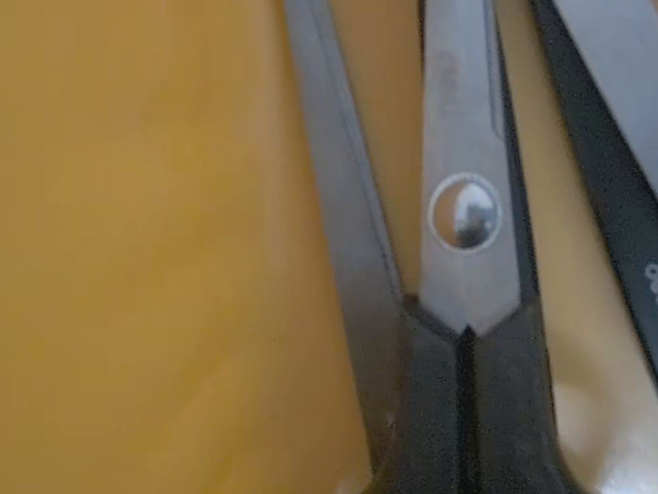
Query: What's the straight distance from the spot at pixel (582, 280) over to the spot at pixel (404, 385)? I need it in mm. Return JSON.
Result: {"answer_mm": 37}
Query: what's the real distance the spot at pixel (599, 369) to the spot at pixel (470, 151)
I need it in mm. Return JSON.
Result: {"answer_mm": 44}
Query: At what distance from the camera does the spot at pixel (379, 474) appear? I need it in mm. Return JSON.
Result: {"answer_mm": 86}
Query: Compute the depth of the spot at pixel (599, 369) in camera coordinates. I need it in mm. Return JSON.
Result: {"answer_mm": 102}
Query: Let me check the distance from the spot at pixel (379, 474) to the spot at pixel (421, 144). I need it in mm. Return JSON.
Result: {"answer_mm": 47}
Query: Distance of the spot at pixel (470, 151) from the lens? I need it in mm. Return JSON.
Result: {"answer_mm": 85}
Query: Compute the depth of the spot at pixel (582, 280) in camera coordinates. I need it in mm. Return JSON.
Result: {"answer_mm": 101}
